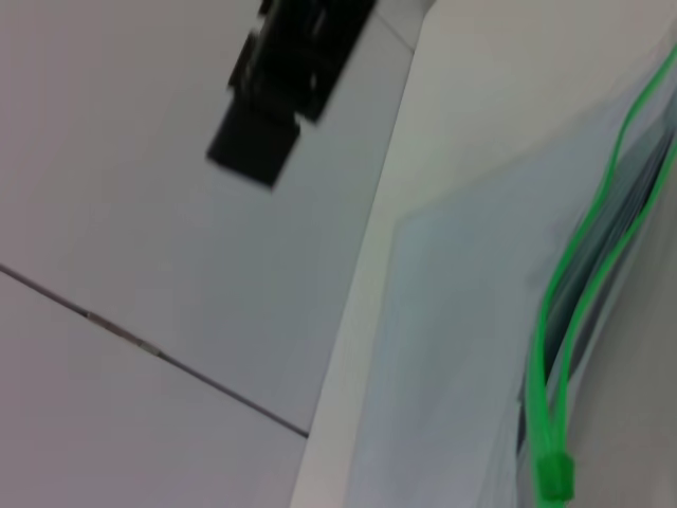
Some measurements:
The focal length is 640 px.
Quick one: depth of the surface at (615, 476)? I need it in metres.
0.260 m
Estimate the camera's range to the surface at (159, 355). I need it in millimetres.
380 mm
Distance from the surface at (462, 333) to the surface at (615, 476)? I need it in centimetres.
12.9 cm
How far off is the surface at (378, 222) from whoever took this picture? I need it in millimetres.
527 mm
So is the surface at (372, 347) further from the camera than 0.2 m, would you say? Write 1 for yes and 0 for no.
1
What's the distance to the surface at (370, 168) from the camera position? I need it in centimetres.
56.2 cm
